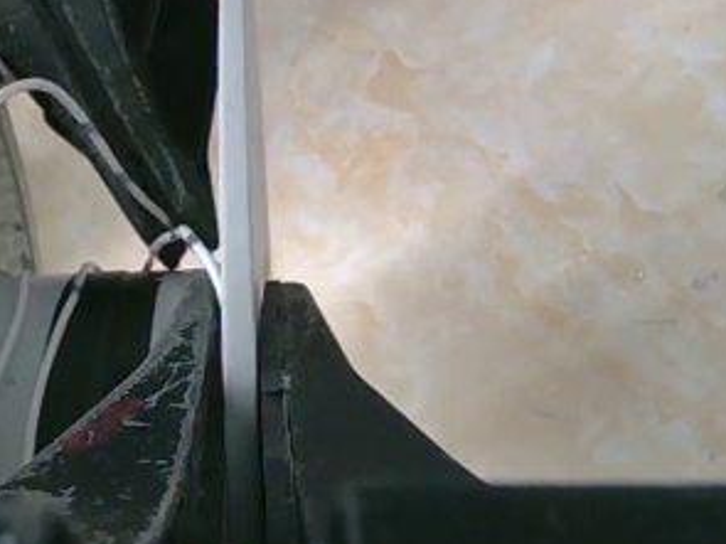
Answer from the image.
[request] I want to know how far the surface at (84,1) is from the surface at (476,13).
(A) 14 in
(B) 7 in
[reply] A
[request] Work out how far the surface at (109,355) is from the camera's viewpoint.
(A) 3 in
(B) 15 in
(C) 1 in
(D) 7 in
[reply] D
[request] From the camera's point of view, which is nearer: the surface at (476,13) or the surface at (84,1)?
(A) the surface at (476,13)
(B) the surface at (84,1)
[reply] B
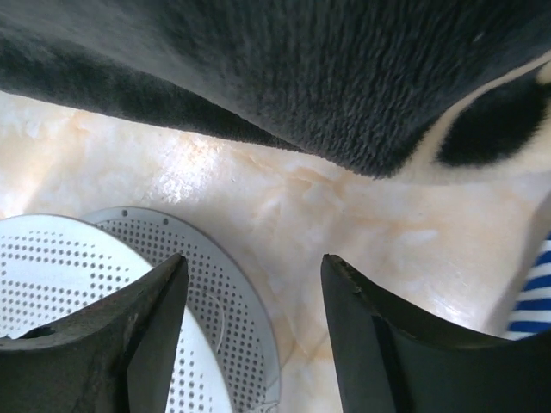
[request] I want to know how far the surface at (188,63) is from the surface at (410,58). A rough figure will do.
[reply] 2 in
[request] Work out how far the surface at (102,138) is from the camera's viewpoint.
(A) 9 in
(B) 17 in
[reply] A
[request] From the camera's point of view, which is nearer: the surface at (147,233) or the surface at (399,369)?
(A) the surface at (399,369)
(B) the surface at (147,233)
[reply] A
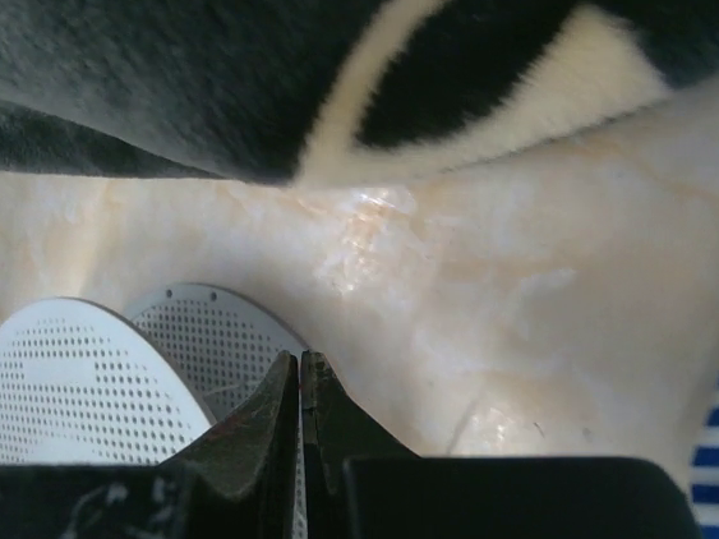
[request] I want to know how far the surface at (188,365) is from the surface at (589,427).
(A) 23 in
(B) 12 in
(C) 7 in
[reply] C
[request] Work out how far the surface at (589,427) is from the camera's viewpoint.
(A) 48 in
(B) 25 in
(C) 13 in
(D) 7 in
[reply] D
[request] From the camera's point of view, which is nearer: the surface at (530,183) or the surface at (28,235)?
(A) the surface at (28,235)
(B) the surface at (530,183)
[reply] B
